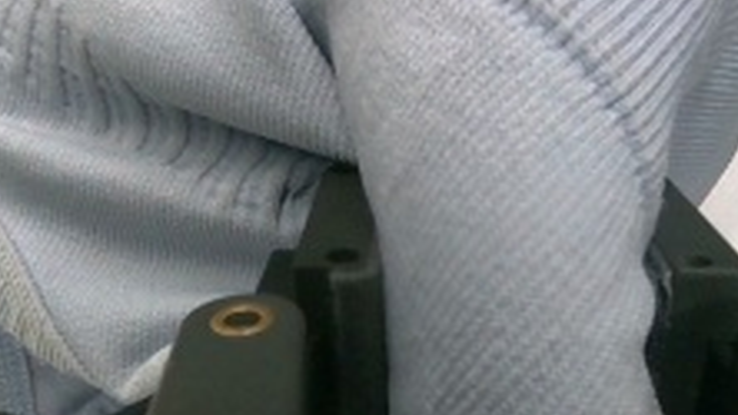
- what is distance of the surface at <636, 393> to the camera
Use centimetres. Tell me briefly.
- Its depth is about 7.2cm.
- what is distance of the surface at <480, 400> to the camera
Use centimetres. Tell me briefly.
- Its depth is about 7.2cm.
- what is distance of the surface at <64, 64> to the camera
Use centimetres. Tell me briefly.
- Its depth is about 11.1cm.
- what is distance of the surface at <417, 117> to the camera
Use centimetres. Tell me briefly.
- Its depth is about 8.1cm.
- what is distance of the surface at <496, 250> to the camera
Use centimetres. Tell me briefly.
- Its depth is about 7.4cm.
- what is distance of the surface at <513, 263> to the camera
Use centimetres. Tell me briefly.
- Its depth is about 7.4cm.
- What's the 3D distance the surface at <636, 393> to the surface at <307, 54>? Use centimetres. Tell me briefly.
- Roughly 6.0cm in a straight line.
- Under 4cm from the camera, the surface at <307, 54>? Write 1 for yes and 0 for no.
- 0
